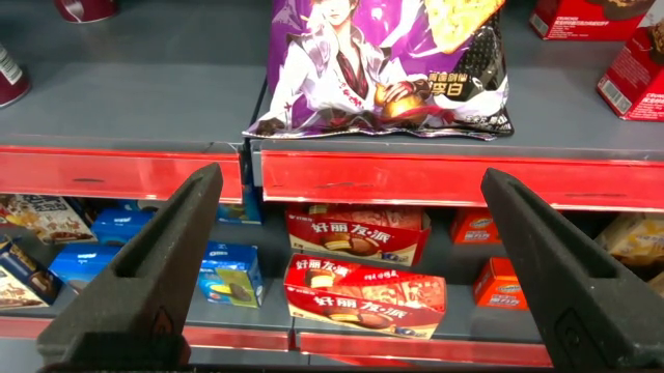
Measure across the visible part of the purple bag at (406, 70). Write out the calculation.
Physical size: about 15.8 cm
Opposite edges: (268, 70), (506, 70)
Size in pixels = 506 - 268 = 238 px
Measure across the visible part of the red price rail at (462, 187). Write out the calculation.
Physical size: about 3.7 cm
Opposite edges: (462, 205), (463, 156)
Size in pixels = sqrt((463 - 462)^2 + (205 - 156)^2) = 49 px
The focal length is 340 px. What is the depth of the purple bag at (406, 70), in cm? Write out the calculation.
Distance from the camera = focal length * physical size / size in pixels = 340 * 15.8 / 238 = 22.6 cm
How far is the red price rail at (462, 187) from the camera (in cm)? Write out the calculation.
Distance from the camera = focal length * physical size / size in pixels = 340 * 3.7 / 49 = 25.7 cm
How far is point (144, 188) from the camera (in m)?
0.26
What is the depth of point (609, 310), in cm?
6.6
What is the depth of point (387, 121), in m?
0.23
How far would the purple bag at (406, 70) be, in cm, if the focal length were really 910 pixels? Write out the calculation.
Distance from the camera = focal length * physical size / size in pixels = 910 * 15.8 / 238 = 60.4 cm
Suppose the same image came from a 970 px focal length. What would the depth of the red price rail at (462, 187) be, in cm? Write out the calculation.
Distance from the camera = focal length * physical size / size in pixels = 970 * 3.7 / 49 = 73.2 cm
